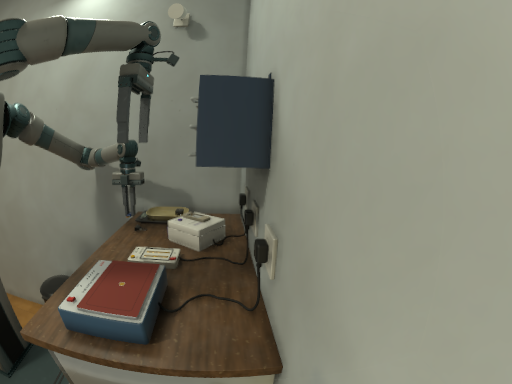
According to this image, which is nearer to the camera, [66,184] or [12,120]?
[12,120]

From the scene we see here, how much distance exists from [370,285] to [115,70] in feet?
4.41

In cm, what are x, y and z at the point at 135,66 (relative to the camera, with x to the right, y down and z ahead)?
(-25.7, -26.7, 41.4)

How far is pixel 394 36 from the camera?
108 mm

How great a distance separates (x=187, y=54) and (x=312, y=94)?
1.03 meters

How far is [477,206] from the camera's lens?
0.07 meters

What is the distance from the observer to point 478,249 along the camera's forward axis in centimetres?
6.4

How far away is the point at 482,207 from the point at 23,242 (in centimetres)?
197.5

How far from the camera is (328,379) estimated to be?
17.4 centimetres

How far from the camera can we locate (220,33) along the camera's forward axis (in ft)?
3.32

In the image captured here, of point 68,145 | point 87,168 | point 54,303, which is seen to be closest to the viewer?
point 54,303

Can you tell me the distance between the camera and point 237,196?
119.7 centimetres

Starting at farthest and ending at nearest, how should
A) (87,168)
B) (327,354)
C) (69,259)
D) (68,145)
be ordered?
(69,259) > (87,168) > (68,145) > (327,354)

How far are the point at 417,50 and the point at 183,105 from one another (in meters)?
1.12

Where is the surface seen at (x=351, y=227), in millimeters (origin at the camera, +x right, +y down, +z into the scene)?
(73, 27, 172)

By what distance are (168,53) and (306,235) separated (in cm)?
115.1

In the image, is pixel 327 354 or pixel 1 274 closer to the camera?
pixel 327 354

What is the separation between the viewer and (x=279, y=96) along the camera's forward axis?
40.7cm

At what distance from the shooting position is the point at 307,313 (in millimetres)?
249

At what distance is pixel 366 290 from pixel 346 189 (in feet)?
0.26

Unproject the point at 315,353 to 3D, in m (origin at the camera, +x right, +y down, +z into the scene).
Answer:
(0.065, 0.176, 0.213)

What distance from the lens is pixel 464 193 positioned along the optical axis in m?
0.07

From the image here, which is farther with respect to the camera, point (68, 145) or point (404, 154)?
point (68, 145)
